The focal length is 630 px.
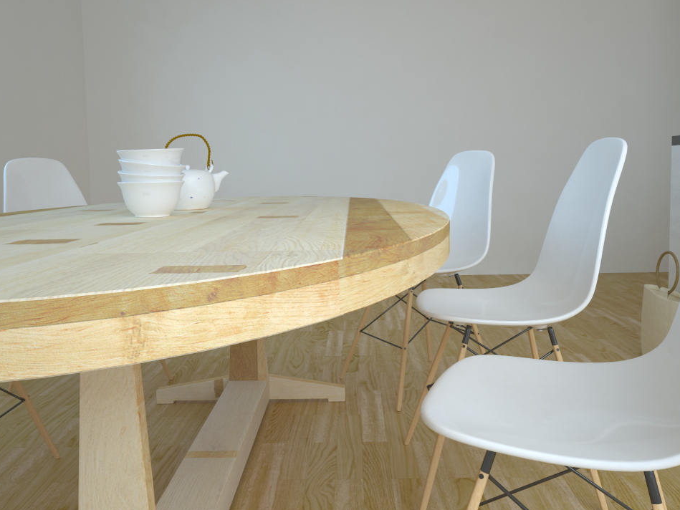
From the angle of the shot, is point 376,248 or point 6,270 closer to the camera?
point 6,270

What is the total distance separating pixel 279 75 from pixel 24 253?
4.21 meters

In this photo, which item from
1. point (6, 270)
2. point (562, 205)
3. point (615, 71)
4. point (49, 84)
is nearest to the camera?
point (6, 270)

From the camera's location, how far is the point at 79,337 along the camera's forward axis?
1.77ft

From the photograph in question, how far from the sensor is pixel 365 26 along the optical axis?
4738mm

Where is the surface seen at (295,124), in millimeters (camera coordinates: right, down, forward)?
(-343, -1003, 4846)

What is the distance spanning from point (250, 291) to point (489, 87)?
4529mm

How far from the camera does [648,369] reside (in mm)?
1076

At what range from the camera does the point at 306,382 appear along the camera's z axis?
2.30m

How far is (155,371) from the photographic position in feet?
8.87

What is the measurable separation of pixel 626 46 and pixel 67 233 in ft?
15.6

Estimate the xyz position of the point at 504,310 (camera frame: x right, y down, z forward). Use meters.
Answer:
(0.44, 0.15, 1.71)

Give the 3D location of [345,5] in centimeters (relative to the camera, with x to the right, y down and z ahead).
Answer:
(4, -189, 472)

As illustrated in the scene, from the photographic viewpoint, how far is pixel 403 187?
4892 mm

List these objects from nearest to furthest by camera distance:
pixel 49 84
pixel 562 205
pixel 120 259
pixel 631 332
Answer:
pixel 120 259
pixel 562 205
pixel 631 332
pixel 49 84

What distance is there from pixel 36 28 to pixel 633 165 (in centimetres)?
438

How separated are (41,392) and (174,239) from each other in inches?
72.5

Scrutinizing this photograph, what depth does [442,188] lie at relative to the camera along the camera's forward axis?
2621 millimetres

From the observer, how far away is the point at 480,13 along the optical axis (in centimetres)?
471

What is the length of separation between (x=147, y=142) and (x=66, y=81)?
72 centimetres

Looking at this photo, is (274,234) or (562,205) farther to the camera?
(562,205)

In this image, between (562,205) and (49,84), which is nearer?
(562,205)

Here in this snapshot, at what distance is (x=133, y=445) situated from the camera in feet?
3.26
